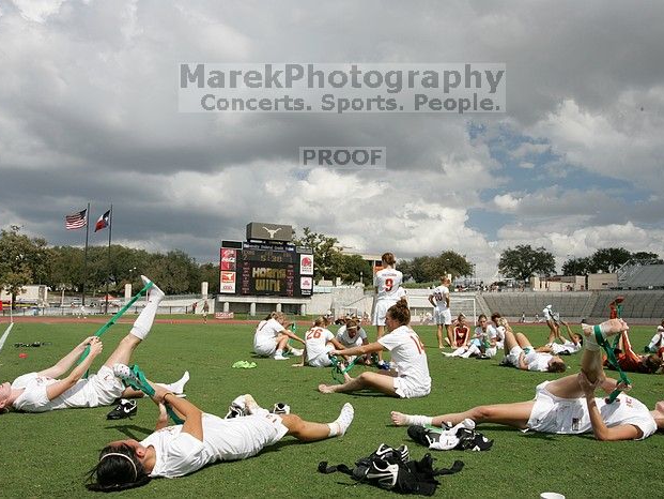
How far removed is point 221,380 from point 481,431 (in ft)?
16.4

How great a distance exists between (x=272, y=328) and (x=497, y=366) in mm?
5218

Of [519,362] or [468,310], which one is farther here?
[468,310]

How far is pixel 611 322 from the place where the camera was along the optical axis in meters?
4.42

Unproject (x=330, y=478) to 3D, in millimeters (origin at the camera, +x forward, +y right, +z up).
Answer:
(4051, -7, -1650)

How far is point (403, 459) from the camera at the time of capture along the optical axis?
398cm

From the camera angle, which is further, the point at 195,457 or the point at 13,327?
the point at 13,327

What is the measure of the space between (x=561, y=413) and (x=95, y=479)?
159 inches

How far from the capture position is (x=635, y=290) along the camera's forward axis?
6149 centimetres

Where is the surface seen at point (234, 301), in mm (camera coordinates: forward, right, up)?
(50698, -8760, -4686)

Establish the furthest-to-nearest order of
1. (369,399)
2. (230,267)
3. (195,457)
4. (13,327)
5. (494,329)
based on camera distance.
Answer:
(230,267), (13,327), (494,329), (369,399), (195,457)

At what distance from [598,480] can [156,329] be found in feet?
87.6

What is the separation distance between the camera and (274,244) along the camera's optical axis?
58.4 metres

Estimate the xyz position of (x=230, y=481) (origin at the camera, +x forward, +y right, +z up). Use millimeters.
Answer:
(4037, -728, -1662)

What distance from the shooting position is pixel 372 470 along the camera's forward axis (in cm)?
387

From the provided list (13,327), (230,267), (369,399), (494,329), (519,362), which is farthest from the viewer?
(230,267)

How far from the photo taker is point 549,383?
5.34 metres

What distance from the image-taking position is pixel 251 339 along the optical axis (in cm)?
2085

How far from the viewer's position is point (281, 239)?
58856 millimetres

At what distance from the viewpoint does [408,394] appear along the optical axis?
7.24m

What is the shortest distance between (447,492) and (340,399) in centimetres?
359

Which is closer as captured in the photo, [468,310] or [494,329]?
[494,329]

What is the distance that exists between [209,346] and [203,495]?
45.0 ft
